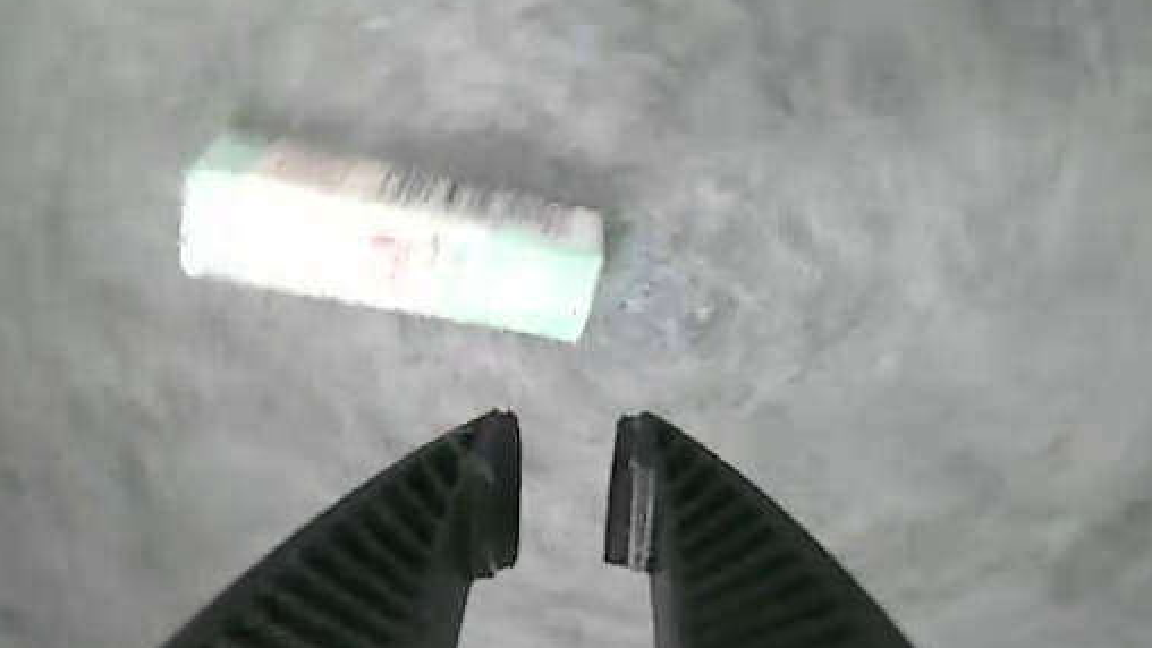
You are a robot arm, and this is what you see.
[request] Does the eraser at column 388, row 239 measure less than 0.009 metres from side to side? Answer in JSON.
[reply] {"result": false}
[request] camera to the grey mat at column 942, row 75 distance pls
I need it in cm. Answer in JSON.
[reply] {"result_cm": 14.8}
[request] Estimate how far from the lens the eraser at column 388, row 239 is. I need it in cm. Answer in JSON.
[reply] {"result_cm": 14.5}
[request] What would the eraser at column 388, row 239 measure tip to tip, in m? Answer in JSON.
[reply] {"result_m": 0.059}
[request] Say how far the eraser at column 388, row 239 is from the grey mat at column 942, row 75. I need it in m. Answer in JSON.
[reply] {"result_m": 0.083}
